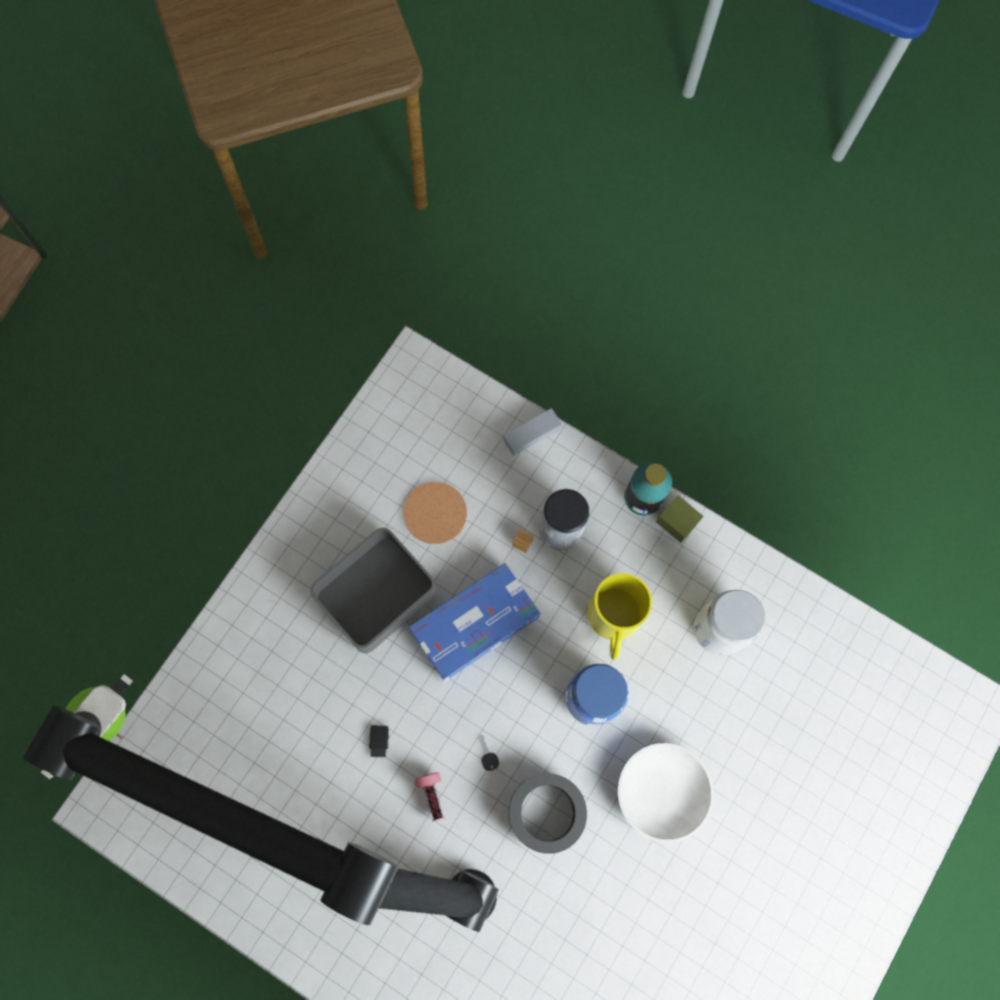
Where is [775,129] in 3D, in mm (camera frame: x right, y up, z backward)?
(647, 870, -2619)

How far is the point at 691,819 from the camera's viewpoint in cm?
158.5

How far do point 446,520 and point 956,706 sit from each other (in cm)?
80.8

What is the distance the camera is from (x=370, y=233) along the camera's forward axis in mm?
2527

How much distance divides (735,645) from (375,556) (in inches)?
21.52

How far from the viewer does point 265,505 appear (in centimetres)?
235.6

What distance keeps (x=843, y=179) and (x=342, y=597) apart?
164.2 cm

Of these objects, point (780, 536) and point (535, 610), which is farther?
point (780, 536)

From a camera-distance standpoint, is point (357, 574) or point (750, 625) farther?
point (357, 574)

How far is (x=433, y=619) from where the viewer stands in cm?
163.0

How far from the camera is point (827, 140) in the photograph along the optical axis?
8.578 ft

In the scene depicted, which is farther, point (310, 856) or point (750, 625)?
point (750, 625)

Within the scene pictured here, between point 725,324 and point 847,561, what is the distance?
58.5cm

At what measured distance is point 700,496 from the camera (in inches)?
93.77

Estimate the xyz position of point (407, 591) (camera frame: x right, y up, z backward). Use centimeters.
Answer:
(-13.9, -13.7, -167.7)

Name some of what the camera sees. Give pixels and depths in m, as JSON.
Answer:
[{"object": "coaster", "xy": [435, 512], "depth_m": 1.709}, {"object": "jar", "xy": [597, 694], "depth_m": 1.522}]

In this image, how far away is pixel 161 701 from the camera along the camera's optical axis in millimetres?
1630

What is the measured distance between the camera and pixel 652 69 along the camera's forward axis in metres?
2.655
